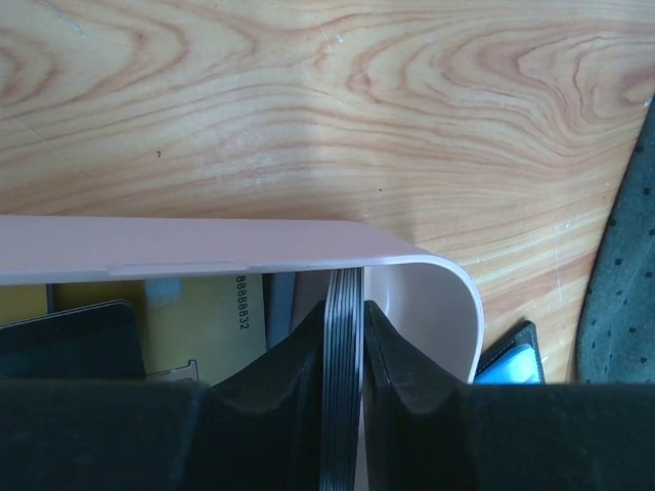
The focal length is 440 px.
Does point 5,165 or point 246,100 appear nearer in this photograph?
point 5,165

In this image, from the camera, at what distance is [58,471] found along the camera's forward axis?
3.1 centimetres

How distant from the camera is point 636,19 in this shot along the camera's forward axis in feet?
0.652

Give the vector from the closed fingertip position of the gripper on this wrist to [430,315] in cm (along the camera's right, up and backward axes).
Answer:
(3.1, -0.4, -0.3)

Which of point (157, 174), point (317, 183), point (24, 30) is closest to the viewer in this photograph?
point (24, 30)

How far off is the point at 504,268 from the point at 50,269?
18.4 centimetres

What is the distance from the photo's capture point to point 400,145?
0.504 feet

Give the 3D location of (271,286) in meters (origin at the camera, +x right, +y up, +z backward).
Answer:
(-0.017, -0.013, -0.135)

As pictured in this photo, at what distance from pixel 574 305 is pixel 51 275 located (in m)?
0.261

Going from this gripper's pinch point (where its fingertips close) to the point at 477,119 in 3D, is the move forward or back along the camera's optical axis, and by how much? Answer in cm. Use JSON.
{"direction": "forward", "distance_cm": 1.9}

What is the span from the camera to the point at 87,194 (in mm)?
111

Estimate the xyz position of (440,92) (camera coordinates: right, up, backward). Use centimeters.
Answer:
(4.0, 5.4, -15.5)

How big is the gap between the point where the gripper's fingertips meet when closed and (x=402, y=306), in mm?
27

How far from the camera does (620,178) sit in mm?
234

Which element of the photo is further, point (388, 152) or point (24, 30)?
point (388, 152)

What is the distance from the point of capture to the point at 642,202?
0.230 metres

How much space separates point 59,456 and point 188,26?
0.106m

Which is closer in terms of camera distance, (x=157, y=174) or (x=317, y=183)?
(x=157, y=174)

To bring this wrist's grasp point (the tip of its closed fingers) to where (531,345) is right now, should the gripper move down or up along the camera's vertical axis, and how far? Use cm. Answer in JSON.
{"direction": "down", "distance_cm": 3.0}

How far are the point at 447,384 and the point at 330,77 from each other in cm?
9.5

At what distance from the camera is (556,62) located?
18.0 centimetres

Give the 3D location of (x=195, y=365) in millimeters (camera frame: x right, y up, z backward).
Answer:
(-39, -36, -133)

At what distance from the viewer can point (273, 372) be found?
3.32 inches

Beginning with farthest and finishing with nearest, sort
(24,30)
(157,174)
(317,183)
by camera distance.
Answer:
(317,183) → (157,174) → (24,30)

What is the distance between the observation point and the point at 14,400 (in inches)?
1.35

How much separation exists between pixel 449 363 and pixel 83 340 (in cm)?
11.0

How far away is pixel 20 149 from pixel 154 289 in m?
0.044
